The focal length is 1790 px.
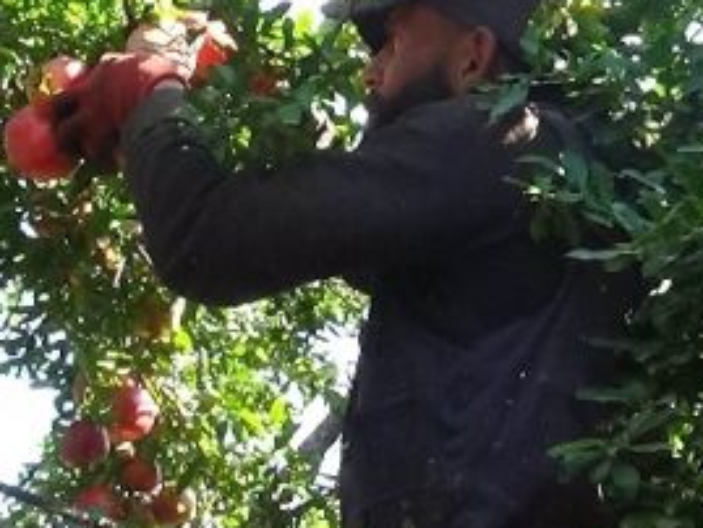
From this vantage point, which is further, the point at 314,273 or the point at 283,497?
the point at 283,497

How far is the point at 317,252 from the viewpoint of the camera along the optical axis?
2014 millimetres

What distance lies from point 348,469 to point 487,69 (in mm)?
523

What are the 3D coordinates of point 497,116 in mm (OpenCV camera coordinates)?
(163, -164, 1996)

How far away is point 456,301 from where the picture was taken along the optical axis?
213cm

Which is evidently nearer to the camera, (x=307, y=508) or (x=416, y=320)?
(x=416, y=320)

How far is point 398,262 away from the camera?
6.87 feet

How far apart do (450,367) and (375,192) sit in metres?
0.23

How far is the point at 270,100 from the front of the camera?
6.69ft

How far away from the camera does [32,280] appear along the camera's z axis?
2.86 m

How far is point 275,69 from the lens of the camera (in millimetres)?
2195

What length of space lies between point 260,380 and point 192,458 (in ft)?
0.74

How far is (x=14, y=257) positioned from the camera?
9.49ft

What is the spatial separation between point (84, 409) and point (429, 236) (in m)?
1.19

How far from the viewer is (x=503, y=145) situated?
2.08 m

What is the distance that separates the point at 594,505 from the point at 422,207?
38 centimetres

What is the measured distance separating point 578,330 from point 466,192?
204mm

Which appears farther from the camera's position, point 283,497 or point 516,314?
point 283,497

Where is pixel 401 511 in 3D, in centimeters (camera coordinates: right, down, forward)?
(6, 28, 204)

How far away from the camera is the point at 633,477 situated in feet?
5.71

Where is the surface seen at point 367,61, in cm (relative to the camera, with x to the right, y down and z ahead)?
(2, -27, 238)
